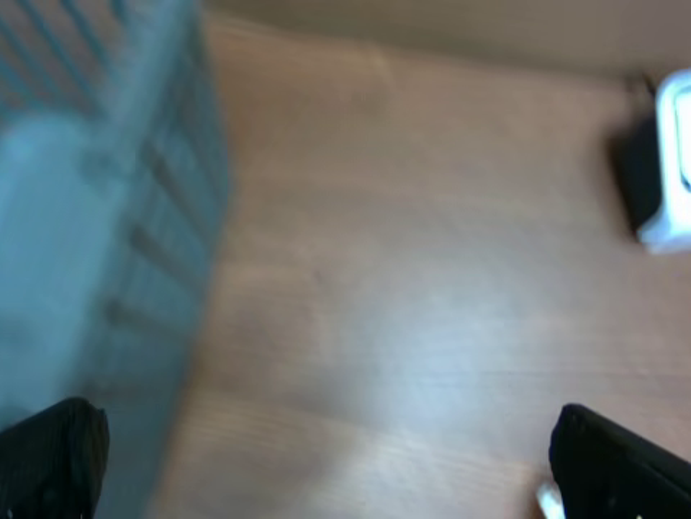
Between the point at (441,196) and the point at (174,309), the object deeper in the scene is the point at (441,196).
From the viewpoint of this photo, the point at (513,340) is 420 millimeters away.
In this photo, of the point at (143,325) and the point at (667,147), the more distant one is the point at (667,147).
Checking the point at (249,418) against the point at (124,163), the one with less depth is the point at (124,163).
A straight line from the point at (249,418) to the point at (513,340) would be 240 millimeters long.
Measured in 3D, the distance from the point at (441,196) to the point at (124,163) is 348 millimeters.
